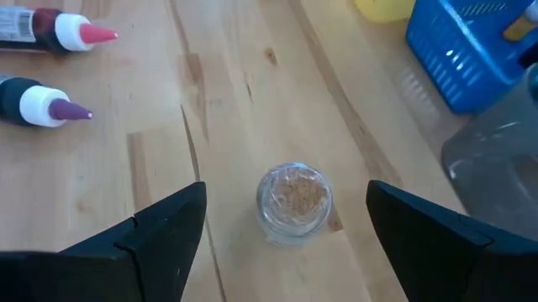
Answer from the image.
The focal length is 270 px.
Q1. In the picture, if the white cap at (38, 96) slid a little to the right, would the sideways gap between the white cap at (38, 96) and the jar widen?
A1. No

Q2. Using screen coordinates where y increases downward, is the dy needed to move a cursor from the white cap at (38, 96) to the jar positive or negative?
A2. Positive

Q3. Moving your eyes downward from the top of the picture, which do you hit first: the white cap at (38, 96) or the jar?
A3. The white cap

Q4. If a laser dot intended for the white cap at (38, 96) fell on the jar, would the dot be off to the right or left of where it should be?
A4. Right

